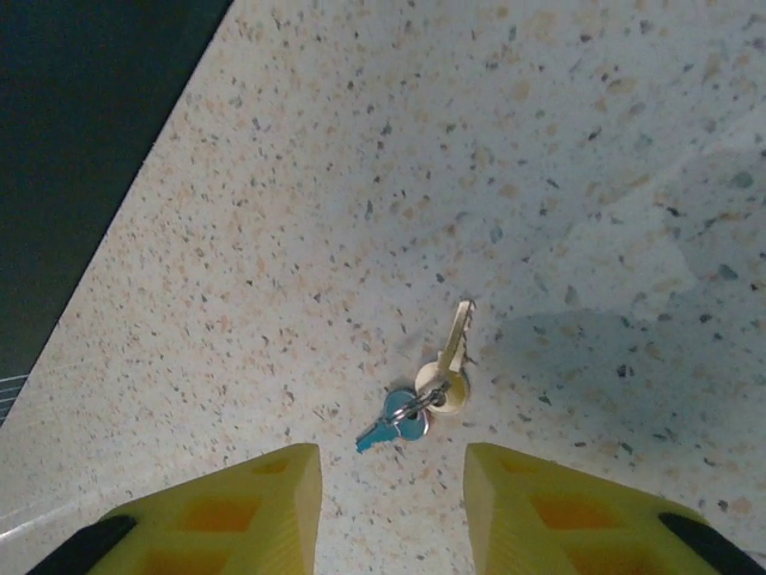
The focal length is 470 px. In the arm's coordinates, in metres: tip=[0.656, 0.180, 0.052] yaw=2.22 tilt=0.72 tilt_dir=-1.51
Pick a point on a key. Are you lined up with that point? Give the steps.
Key: at (425, 388)
Where the gripper would land if lowered straight down: (464, 420)
Offset right in the image: about -0.010 m
Offset up in the image: about 0.006 m
Image right, in the arm's axes = (cos(yaw), sin(yaw)) = (cos(2.22), sin(2.22)) = (-0.605, 0.797)
Image up, in the arm's axes = (-sin(yaw), cos(yaw)) = (-0.797, -0.605)
Move = offset right * image right + offset up * image up = -0.010 * (-0.605, 0.797) + 0.006 * (-0.797, -0.605) = (0.001, -0.012) m
Goal = tip + move = (0.656, 0.180) + (0.001, -0.012) = (0.657, 0.168) m
Distance to move = sqrt(0.001^2 + (-0.012)^2) = 0.012 m
Lined up (within 0.02 m)? 0.012 < 0.02, so yes
